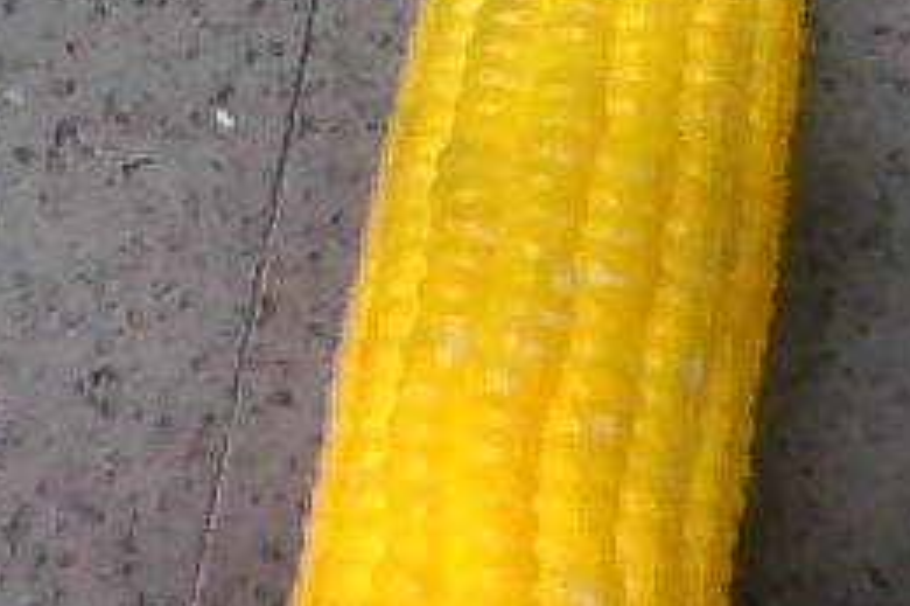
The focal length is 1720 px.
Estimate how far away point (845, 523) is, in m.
0.225
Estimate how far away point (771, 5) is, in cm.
20.3
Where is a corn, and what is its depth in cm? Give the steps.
Location: (537, 443)
Edge pixels: (368, 220), (776, 283)
Apparent size = sqrt((776 - 368)**2 + (283 - 220)**2) = 413 px
True size ~ 4.8 cm
Distance from the camera = focal length * true size / apparent size = 1720 * 4.8 / 413 = 20.0 cm
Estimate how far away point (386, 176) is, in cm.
20.4
